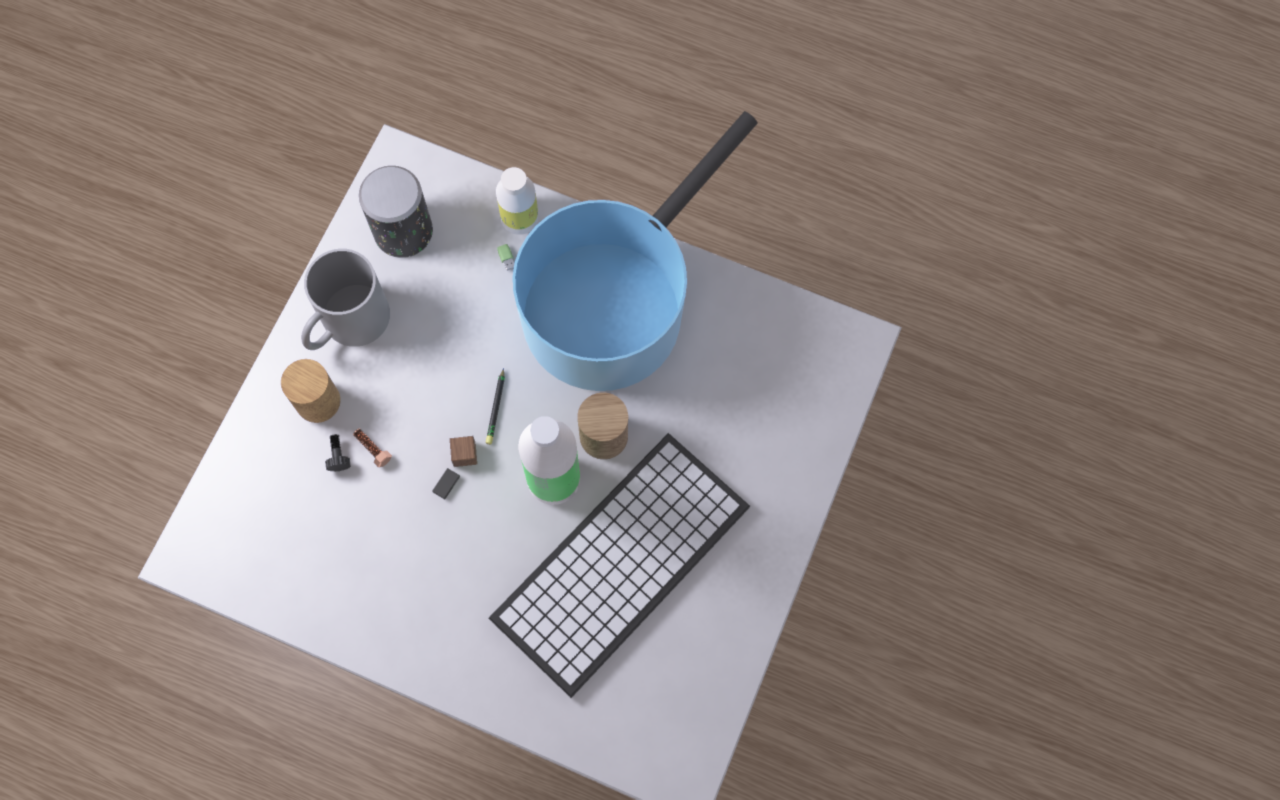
<question>Report the depth value at the pot at (x=609, y=283). Tell me briefly.</question>
<answer>1.74 m from the camera.</answer>
<question>the cylinder at (x=603, y=425) further than 0.8 m from cam</question>
<answer>Yes.</answer>
<question>For this image, determine the depth of the keyboard at (x=619, y=564). Answer in a sentence.</question>
<answer>I'd say 1.62 m.</answer>
<question>Kindly provide the distance between the pot at (x=609, y=283) and the cylinder at (x=603, y=425). Tell me briefly.</question>
<answer>Just about 0.22 m.</answer>
